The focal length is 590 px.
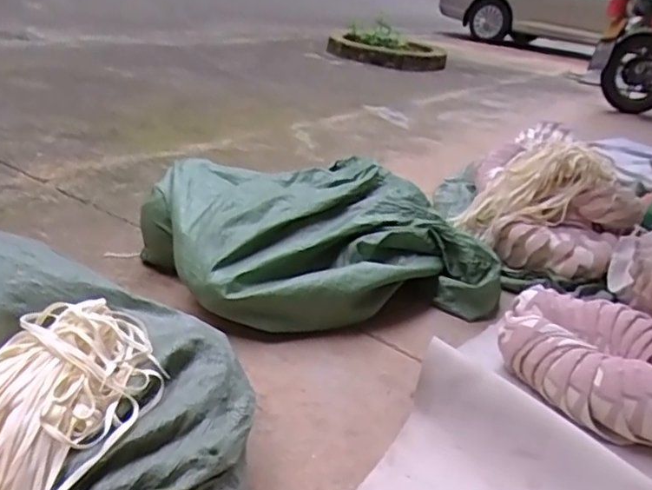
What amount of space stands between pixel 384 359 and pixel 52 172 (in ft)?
4.832

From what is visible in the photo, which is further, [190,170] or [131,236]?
[131,236]

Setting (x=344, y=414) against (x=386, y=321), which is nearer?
(x=344, y=414)

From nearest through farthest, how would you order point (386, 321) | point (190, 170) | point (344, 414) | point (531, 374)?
point (344, 414)
point (531, 374)
point (386, 321)
point (190, 170)

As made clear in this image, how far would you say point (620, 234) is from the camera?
1716mm

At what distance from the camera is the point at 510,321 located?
126.2cm

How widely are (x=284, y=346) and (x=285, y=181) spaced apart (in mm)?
472

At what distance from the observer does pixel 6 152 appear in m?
2.261

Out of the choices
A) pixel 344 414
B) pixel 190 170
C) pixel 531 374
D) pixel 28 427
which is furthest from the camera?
pixel 190 170

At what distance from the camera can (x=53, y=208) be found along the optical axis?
178.1 cm

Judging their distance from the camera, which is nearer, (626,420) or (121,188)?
(626,420)

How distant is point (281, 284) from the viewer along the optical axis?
1.233 m

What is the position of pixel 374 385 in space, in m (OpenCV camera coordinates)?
(0.097, 0.279, 1.166)

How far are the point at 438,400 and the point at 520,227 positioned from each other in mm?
804

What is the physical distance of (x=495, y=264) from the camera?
1.483 meters

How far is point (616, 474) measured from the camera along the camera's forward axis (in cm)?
94.5

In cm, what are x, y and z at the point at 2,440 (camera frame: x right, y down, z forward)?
(-34.3, 20.7, 62.0)

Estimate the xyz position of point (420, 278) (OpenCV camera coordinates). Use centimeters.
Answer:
(22.7, 8.0, 140.8)

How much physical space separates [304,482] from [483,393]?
350mm

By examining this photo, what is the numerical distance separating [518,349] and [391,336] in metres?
0.275

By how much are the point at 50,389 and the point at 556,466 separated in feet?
2.542

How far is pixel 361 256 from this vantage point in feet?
4.676

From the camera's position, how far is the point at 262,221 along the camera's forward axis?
1.308m
